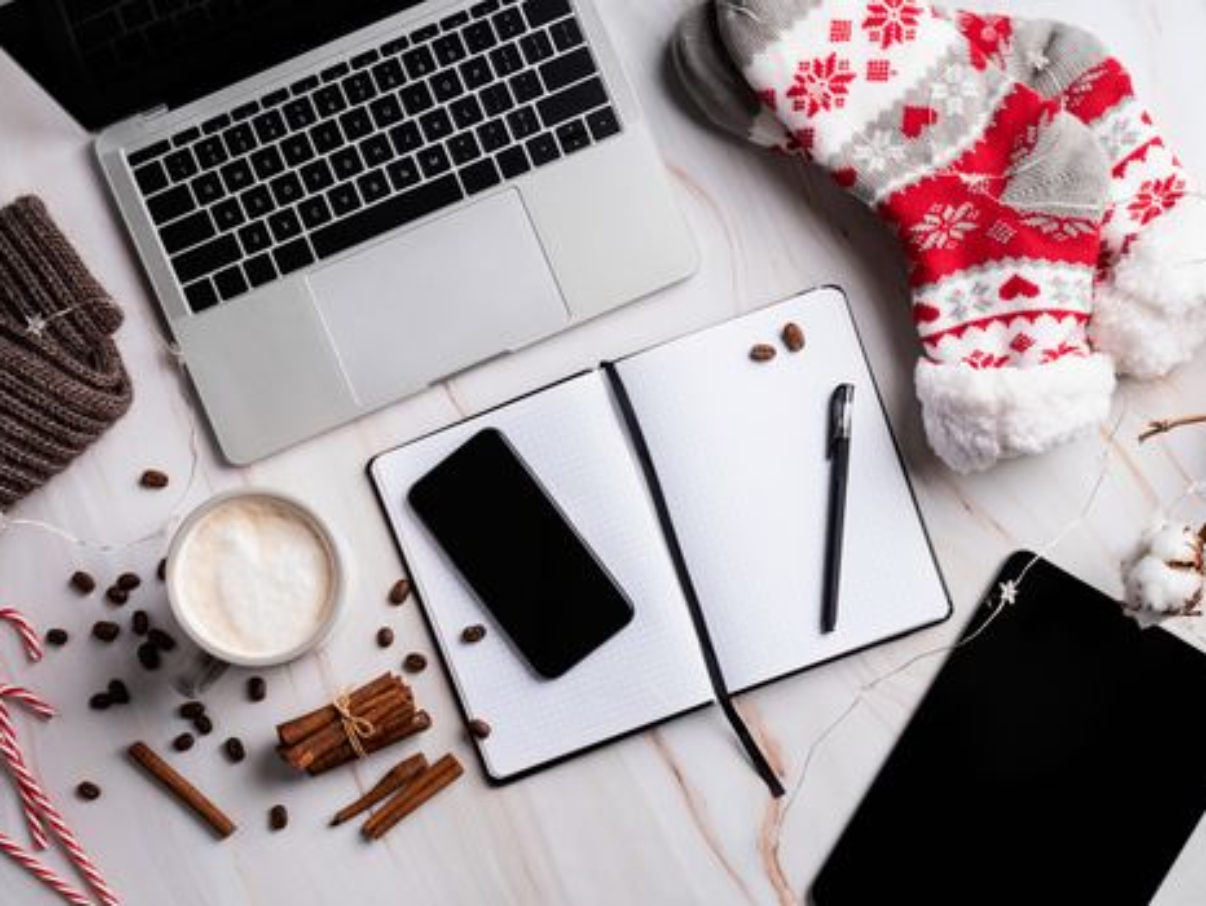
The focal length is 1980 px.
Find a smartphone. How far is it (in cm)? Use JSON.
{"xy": [521, 555], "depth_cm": 118.4}
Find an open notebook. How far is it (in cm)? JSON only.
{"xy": [687, 529], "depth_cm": 118.6}
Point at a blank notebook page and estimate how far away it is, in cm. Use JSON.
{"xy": [617, 539], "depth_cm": 118.6}
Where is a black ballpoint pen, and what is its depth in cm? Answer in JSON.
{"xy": [837, 503], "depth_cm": 117.5}
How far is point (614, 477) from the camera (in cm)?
118.7
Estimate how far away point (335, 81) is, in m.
1.168
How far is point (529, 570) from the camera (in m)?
1.183
